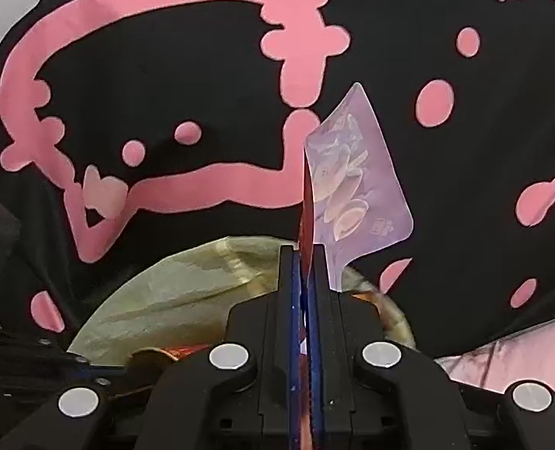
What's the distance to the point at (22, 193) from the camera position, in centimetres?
38.3 centimetres

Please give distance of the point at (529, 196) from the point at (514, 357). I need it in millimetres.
202 millimetres

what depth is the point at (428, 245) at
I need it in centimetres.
46.4 centimetres

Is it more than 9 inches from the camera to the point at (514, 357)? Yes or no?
Yes

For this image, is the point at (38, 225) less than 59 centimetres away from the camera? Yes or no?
Yes

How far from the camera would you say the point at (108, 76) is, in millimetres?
343 millimetres

